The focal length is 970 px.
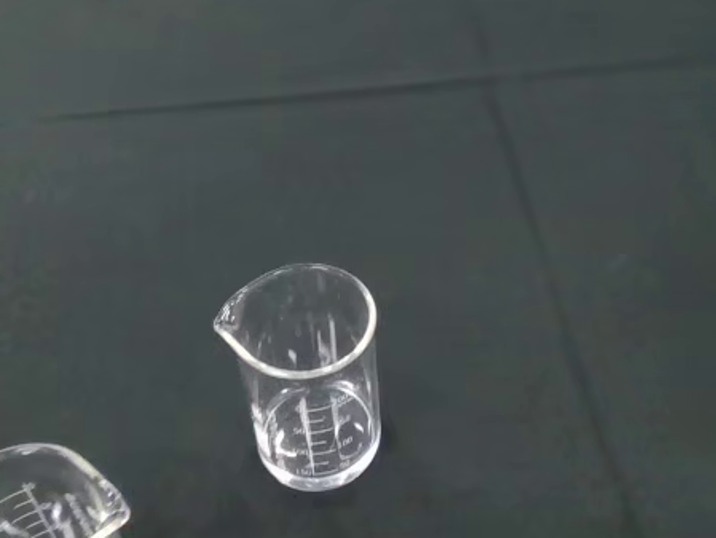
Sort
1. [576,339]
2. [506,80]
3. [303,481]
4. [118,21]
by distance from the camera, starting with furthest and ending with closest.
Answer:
[118,21]
[506,80]
[576,339]
[303,481]

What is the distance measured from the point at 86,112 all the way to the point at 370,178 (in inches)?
8.92

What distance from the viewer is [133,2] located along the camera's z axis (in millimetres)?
828

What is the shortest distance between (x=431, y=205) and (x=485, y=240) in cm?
4.7

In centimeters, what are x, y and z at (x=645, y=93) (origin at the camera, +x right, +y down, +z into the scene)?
(20.8, -12.7, 70.1)

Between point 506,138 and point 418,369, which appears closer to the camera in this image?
point 418,369

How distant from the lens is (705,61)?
726mm

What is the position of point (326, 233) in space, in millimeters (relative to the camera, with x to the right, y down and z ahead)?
(-20, -22, 617)

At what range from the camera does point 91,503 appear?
1.309 feet

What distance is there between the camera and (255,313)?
46.6cm

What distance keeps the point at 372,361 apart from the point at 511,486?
0.100 metres

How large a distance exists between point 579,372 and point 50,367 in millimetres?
294

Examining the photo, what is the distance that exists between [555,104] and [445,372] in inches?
10.12

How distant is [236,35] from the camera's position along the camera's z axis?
78.3cm

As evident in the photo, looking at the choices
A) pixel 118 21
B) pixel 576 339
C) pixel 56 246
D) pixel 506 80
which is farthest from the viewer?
pixel 118 21

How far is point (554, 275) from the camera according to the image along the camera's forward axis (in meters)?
0.581

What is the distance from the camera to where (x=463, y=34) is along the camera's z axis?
768 millimetres

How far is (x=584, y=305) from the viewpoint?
564 mm

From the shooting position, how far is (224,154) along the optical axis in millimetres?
678

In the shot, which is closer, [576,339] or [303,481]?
[303,481]

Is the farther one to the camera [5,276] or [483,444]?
[5,276]

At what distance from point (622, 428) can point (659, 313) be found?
8.5cm

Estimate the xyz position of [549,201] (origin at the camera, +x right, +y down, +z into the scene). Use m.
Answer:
(0.124, -0.043, 0.627)
